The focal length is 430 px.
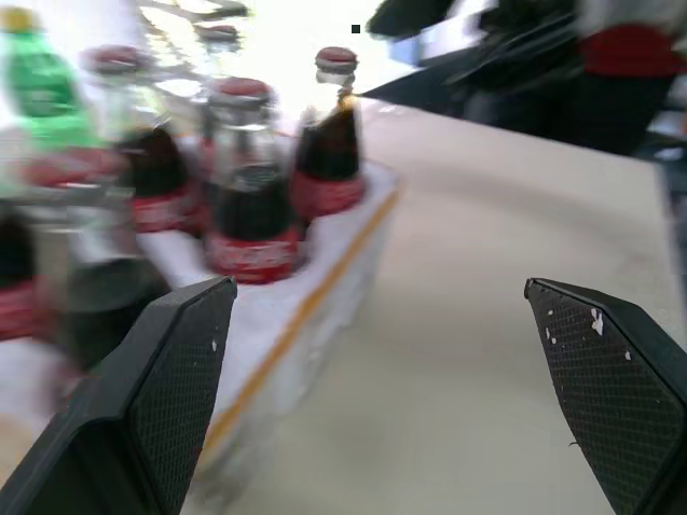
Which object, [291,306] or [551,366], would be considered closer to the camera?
[551,366]

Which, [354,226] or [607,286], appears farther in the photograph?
[607,286]

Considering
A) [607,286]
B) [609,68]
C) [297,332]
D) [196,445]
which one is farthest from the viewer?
[609,68]

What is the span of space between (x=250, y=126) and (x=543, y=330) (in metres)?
0.154

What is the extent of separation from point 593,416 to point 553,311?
2.3cm

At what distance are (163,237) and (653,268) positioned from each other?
1.407ft

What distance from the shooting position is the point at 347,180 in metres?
0.261

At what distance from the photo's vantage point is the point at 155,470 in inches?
2.40

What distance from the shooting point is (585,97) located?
35.32 inches

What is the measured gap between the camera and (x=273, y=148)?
206mm

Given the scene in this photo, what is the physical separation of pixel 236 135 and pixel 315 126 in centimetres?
6.5

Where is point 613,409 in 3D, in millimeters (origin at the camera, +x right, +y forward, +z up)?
(45, 71, -26)

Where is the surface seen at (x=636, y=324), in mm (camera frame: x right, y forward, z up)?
(50, 72, -12)

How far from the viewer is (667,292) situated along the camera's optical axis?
37.4cm

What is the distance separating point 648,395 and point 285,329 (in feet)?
0.522

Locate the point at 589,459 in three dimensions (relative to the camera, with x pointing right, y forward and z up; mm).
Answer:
(45, 77, -37)

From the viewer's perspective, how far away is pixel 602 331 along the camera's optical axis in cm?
7.4

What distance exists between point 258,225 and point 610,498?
0.174m

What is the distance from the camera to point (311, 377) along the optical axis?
0.277m

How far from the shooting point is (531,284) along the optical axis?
0.104 meters

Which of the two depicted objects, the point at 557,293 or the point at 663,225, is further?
the point at 663,225

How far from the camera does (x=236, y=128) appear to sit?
0.642 ft

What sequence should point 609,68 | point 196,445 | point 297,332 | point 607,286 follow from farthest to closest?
point 609,68
point 607,286
point 297,332
point 196,445
